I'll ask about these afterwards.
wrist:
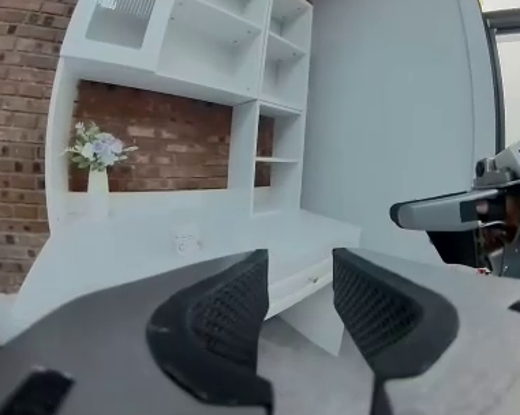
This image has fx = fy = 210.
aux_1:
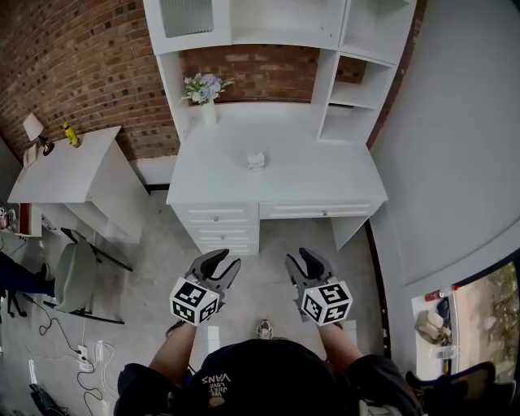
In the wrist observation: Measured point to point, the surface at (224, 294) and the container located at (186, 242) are 0.508 m apart.
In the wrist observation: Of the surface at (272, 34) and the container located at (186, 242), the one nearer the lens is the container located at (186, 242).
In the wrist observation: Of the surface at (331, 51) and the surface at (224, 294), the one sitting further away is the surface at (331, 51).
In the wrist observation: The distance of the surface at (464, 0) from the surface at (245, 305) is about 1.412 m.
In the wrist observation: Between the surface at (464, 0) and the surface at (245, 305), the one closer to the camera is the surface at (245, 305).
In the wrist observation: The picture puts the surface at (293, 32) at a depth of 0.910 m.
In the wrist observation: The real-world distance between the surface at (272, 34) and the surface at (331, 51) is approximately 0.574 m.
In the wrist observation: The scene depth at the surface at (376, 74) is 0.846 m.
